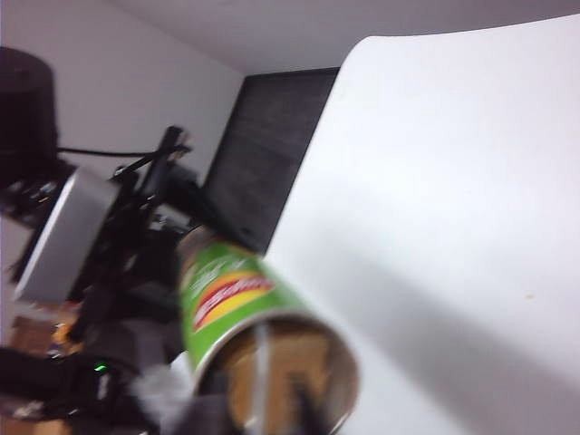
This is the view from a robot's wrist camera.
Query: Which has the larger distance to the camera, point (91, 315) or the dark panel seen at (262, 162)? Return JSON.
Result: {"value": "dark panel seen at (262, 162)"}
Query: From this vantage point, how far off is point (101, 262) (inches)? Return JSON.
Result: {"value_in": 11.2}
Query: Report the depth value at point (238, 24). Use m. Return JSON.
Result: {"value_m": 2.068}
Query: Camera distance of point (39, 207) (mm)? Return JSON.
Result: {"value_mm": 274}
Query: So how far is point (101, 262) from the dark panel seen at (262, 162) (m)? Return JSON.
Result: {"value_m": 2.534}
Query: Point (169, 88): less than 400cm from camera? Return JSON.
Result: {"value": true}
